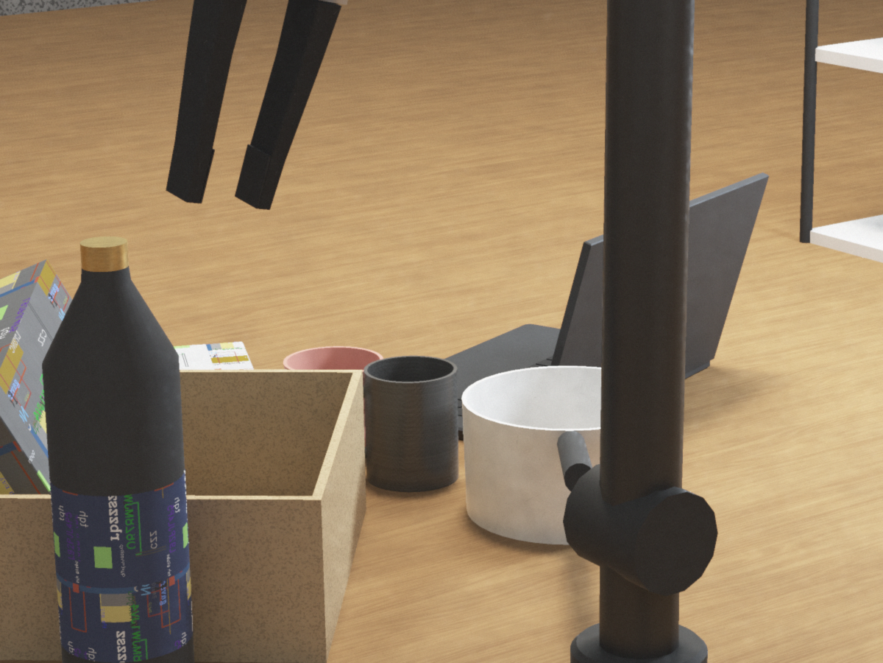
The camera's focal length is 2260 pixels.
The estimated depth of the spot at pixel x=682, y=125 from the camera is 1.39 metres.
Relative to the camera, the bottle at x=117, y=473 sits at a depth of 1.44 metres.
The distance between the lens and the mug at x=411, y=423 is 1.87 metres.
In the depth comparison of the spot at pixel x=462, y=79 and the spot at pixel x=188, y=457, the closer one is the spot at pixel x=188, y=457.
